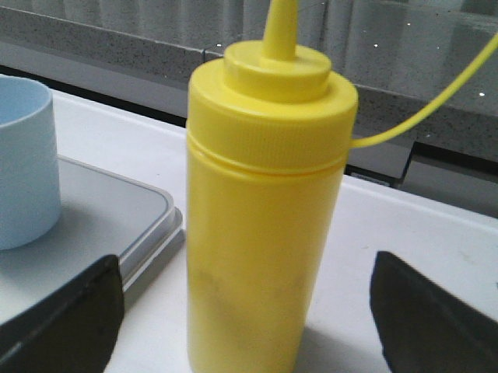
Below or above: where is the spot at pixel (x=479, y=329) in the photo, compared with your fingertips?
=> below
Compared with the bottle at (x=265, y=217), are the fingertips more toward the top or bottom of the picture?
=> bottom
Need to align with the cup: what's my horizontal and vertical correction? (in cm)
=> 11.9 left, 0.8 up
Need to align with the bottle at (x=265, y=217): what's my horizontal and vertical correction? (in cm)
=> 0.3 right, 1.2 up
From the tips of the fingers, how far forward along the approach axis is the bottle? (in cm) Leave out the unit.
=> 1.9
